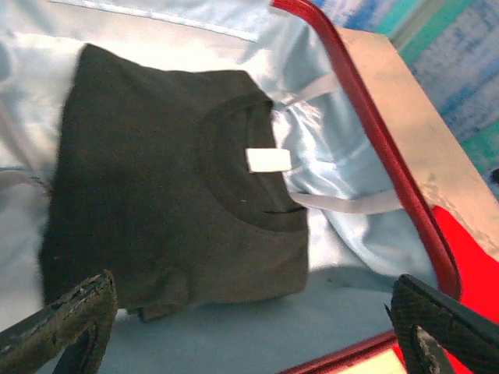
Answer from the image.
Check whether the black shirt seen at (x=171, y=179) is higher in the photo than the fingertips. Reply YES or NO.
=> YES
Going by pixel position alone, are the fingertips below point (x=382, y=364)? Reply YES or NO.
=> NO
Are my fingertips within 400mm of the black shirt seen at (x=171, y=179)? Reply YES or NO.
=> YES
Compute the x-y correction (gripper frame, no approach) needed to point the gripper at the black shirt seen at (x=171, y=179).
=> left 77mm, down 52mm
